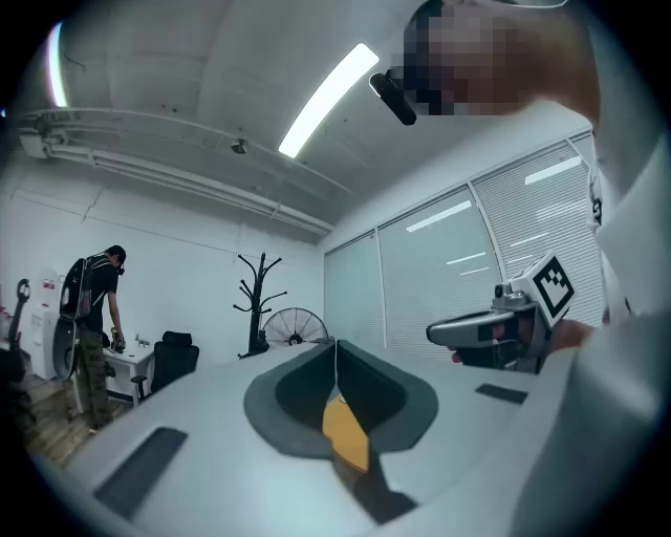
The distance between the lens and the point at (389, 284) is 1.59 meters.
Comparing how far the coat stand at pixel (258, 305) and the point at (298, 339) are from the camera, the nearer is the coat stand at pixel (258, 305).
Of the point at (432, 170) and the point at (296, 121), the camera is closer to the point at (296, 121).
The real-world distance between the coat stand at pixel (258, 305) and the point at (463, 236) is approximately 1.67 meters.
